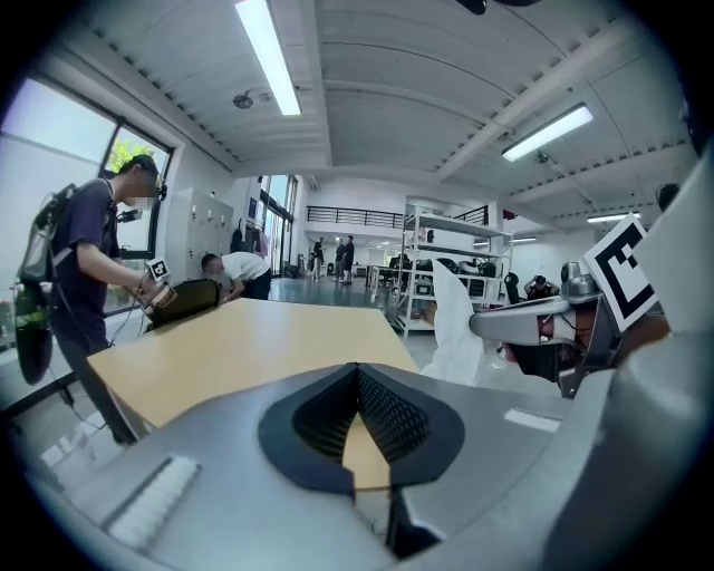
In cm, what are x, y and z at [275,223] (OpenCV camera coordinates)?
(-245.6, -181.3, 460.5)

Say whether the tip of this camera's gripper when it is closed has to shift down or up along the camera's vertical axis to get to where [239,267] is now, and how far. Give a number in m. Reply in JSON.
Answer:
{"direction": "up", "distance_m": 0.247}

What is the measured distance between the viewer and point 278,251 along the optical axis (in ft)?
15.758

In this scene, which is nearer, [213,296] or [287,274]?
[213,296]

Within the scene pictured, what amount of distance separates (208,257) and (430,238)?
2.960 meters

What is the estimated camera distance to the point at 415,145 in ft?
6.343

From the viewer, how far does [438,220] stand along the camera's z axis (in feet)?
7.326

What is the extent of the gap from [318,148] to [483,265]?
128.30 inches

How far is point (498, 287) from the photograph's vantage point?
2.753 meters

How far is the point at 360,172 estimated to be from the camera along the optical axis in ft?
8.146

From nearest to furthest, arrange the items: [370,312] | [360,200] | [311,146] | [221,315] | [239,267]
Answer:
[221,315]
[370,312]
[239,267]
[311,146]
[360,200]

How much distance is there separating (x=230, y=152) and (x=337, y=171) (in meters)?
1.867

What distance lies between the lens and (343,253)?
16.785 ft

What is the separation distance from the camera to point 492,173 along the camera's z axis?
6.979 ft

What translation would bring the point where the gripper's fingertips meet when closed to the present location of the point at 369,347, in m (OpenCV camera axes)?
(0.038, 0.173, 0.466)

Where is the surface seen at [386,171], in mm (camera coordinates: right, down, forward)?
(494, -1890, 2490)

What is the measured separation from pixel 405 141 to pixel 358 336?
8.509 feet

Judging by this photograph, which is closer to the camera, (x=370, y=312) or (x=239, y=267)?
(x=370, y=312)

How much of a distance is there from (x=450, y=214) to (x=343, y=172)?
4541mm

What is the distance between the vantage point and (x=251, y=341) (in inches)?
20.37

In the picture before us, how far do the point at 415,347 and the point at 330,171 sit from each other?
3010 millimetres

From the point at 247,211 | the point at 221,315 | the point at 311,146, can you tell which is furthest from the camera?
the point at 247,211

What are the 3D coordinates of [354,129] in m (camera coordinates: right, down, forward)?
(-0.036, -2.003, 1.735)

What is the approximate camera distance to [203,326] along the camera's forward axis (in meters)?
0.546

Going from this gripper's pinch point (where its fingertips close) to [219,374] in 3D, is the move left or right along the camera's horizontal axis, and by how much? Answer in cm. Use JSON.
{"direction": "left", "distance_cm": 35.3}

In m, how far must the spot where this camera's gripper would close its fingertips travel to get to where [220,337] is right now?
0.651

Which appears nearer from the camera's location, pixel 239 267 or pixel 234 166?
pixel 239 267
